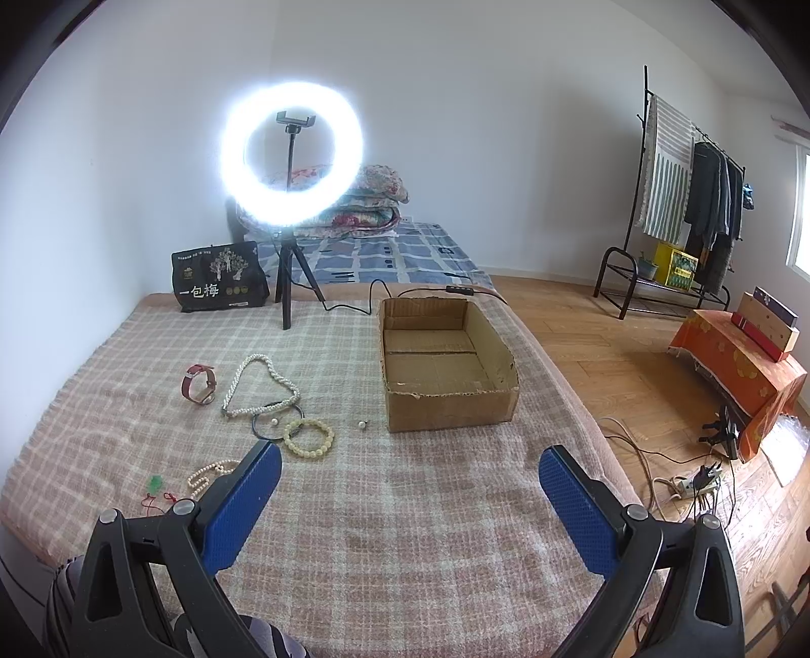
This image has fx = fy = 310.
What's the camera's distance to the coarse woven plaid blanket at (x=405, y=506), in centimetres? Roughly 29.1 cm.
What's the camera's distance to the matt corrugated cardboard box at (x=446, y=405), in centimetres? Roughly 35.0 cm.
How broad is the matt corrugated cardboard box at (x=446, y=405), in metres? I'd say 0.197 m.
